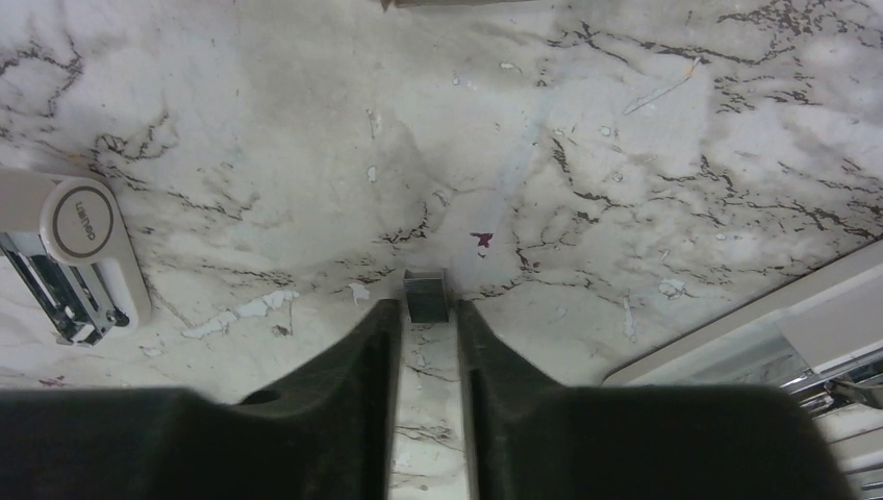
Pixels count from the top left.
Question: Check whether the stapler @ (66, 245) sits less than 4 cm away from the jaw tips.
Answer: nope

